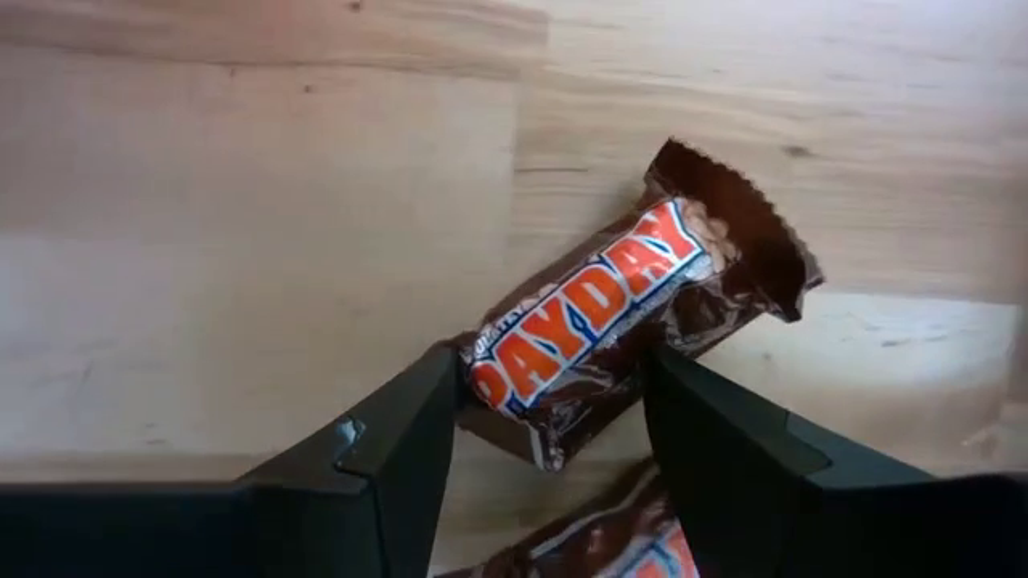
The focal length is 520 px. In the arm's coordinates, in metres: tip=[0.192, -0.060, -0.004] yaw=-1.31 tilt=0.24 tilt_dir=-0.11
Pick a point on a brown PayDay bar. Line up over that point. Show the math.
Brown PayDay bar: at (603, 313)
Where the gripper would land: (562, 373)
Offset right in the image ≈ 0.006 m
Offset up in the image ≈ 0.014 m
Image right, in the arm's axes = (cos(yaw), sin(yaw)) = (cos(-1.31), sin(-1.31)) = (0.258, -0.966)
Image up, in the arm's axes = (-sin(yaw), cos(yaw)) = (0.966, 0.258)
Move = offset right × image right + offset up × image up = 0.006 × (0.258, -0.966) + 0.014 × (0.966, 0.258) = (0.015, -0.002) m
Goal = tip + move = (0.192, -0.060) + (0.015, -0.002) = (0.207, -0.062) m
Length of the move = √(0.015² + (-0.002)²) = 0.015 m
Lined up before moving (within 0.02 m)? 0.015 < 0.02, so yes
